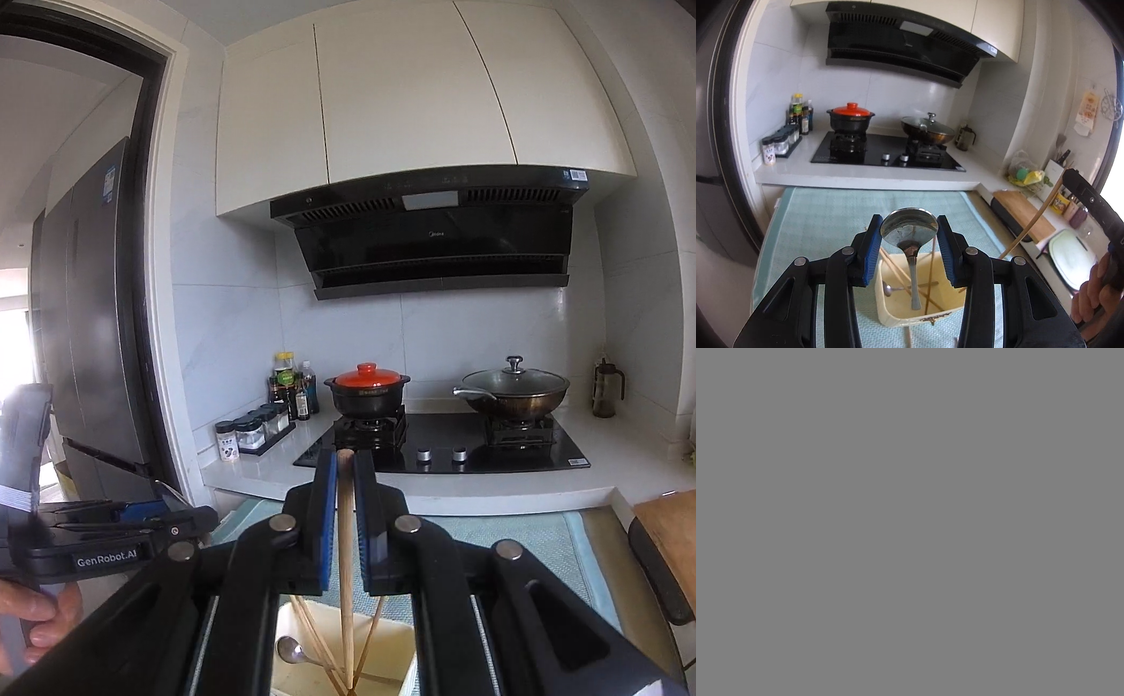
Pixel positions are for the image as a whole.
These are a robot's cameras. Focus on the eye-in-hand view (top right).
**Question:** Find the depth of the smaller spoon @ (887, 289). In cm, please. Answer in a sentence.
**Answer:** It's roughly 25.1 cm from the lens.

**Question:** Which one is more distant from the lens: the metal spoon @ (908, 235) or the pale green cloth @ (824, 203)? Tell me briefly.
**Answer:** The pale green cloth.

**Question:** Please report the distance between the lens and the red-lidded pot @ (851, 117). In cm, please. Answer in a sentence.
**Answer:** It's 68.1 cm away.

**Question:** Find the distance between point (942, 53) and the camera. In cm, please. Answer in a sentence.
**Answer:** It's about 74.4 cm away.

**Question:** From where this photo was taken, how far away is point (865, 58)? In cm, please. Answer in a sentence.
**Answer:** The depth is 73.6 cm.

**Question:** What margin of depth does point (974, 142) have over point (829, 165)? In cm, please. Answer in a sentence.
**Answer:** That's about 51.2 cm.

